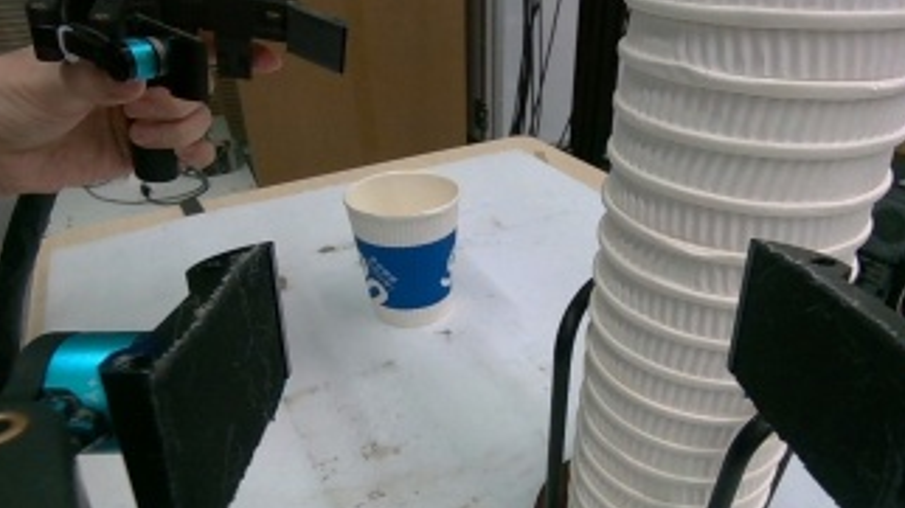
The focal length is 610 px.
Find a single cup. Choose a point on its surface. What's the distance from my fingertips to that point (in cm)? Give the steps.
Where the fingertips would meet: pixel (508, 346), depth ~ 11.2 cm
Single cup: pixel (406, 245), depth ~ 39.3 cm
Ahead = object depth - fingertip depth = 39.3 - 11.2 = 28.1 cm
Right of the fingertips ~ -4.4 cm
Down from the fingertips ~ -4.8 cm
Straight-line distance = sqrt(ahead**2 + right**2 + down**2) = sqrt(28.1**2 + (-4.4)**2 + (-4.8)**2) = 28.8 cm
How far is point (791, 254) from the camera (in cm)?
9.4
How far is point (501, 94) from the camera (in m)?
2.08
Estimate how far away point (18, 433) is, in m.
0.06
